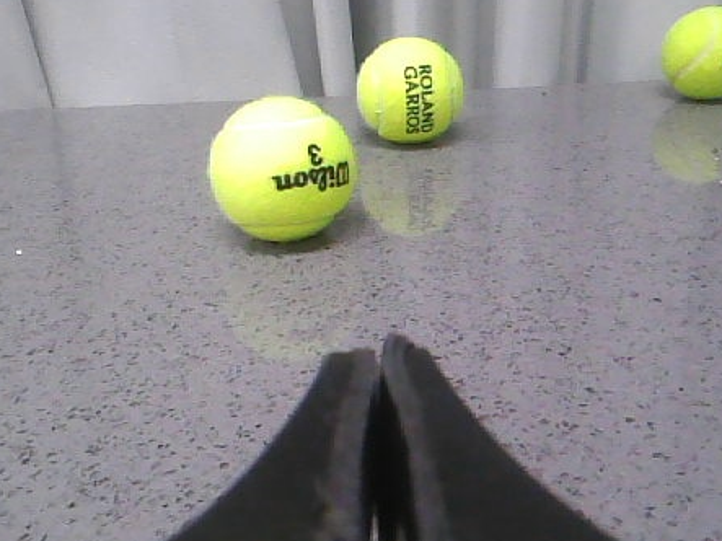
### What would you say the width of the Wilson tennis ball near (282,162) is in metres? Digits only.
0.065

### I want to know how far the Wilson tennis ball near (282,162) is from the camera. (in metres) Digits only.
0.346

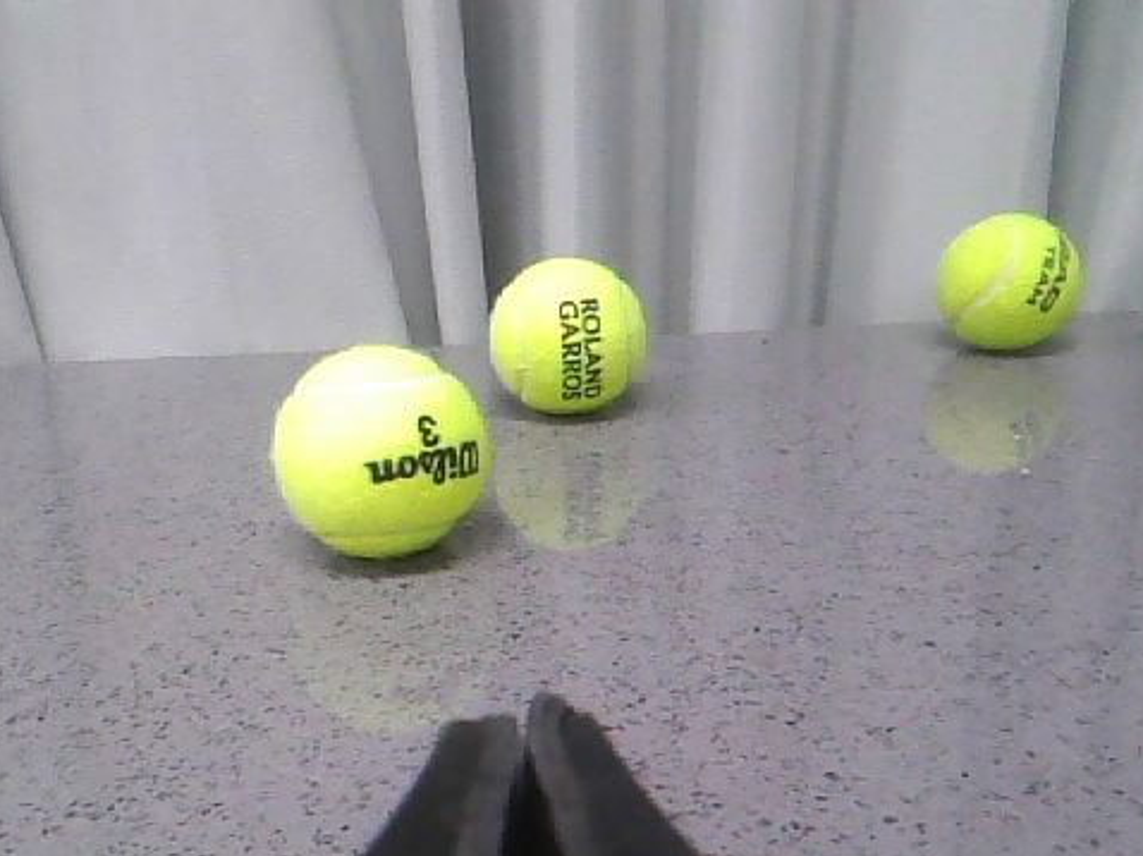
### I want to know how far the Wilson tennis ball near (381,441) is from the camera. (in metres) Digits only.
0.346

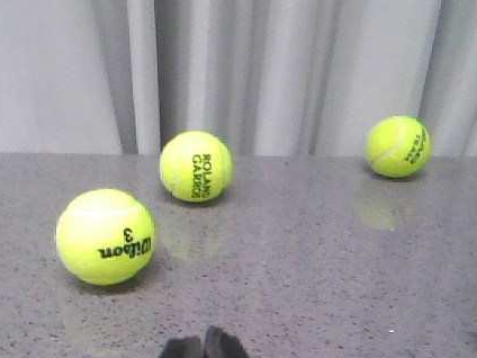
### I want to know how far the Wilson tennis ball near (106,230) is from the camera. (in metres) Digits only.
0.358

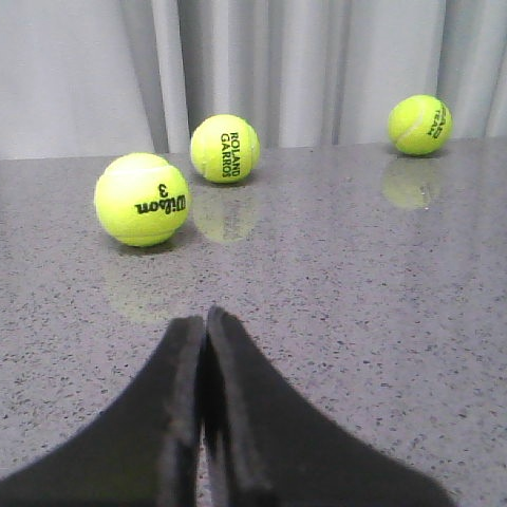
### I want to know how far the Wilson tennis ball near (143,200) is from the camera. (in metres) Digits only.
0.346

